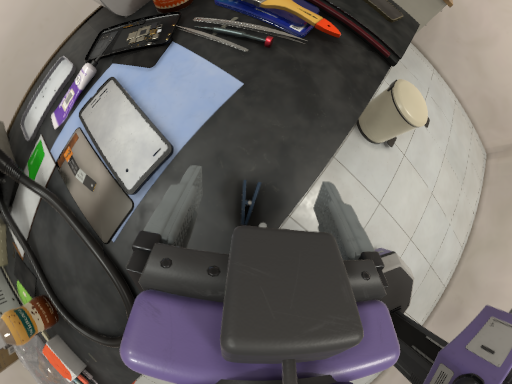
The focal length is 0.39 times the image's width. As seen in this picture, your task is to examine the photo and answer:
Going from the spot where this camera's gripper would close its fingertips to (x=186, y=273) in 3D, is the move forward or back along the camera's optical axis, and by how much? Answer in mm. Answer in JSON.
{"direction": "back", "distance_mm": 96}

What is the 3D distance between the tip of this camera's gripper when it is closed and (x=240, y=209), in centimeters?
5.4

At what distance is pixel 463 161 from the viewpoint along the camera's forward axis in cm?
110.6

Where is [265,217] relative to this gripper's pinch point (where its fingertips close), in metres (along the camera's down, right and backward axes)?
(0.029, 0.005, -0.047)

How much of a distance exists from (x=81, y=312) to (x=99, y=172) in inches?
8.67

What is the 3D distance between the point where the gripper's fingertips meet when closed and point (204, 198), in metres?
0.073

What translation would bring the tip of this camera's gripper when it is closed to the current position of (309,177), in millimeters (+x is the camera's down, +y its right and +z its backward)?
(-13, 54, -52)

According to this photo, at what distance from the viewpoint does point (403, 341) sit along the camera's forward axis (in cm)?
49.5

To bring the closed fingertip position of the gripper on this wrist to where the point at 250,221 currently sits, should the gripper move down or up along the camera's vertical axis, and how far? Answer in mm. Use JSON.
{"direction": "down", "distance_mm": 33}

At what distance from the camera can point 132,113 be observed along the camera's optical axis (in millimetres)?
191

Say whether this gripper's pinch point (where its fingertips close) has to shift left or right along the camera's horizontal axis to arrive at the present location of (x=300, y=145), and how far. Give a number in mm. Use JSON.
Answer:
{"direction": "right", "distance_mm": 44}

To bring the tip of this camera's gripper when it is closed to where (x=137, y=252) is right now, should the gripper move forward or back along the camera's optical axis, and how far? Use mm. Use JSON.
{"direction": "back", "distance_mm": 83}

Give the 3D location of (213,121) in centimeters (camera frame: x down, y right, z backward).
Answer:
(-7.7, -4.6, -20.5)

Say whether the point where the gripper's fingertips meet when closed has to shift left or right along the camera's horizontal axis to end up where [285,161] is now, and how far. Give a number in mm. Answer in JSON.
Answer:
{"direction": "right", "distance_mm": 27}

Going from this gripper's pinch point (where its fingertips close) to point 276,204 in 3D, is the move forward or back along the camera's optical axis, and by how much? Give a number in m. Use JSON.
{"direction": "forward", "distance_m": 0.048}

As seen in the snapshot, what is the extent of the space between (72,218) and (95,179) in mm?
62

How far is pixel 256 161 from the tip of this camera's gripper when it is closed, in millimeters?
57

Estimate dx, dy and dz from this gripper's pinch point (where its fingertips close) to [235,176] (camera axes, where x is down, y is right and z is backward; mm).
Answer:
(-13, -26, -46)

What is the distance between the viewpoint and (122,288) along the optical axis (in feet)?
0.576

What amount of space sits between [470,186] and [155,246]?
2.336 m
